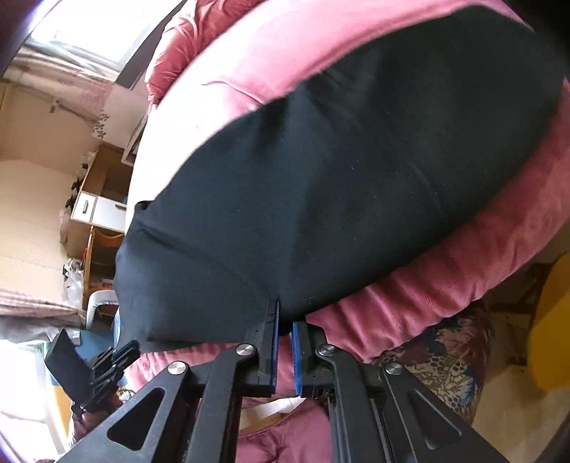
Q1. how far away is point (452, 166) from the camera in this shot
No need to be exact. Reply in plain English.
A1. 8 centimetres.

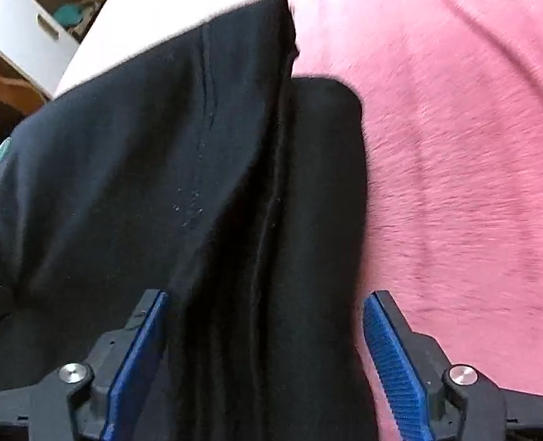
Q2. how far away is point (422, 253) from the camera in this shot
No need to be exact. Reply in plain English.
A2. 16 centimetres.

